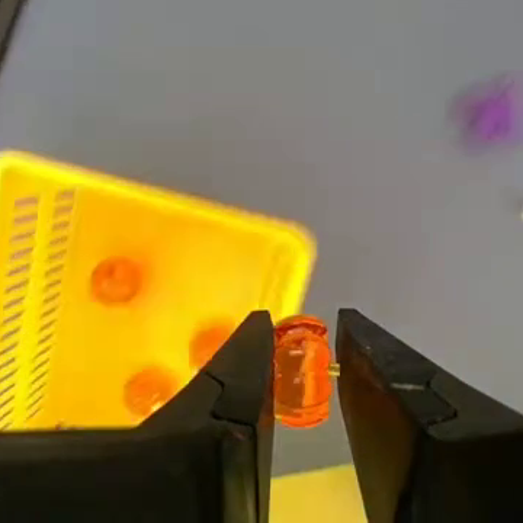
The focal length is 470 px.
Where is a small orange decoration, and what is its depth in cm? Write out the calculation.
Position in the image: (299, 372)
Endpoints: (302, 315), (302, 426)
Size in the image = 426 - 315 = 111 px
Real size ≈ 2.2 cm
Distance = focal length * real size / size in the image = 470 * 2.2 / 111 = 9.3 cm
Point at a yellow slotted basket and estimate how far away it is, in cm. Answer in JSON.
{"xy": [70, 313], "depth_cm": 23.3}
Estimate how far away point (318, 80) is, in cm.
20.0
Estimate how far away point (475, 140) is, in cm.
20.2
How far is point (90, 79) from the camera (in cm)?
20.7
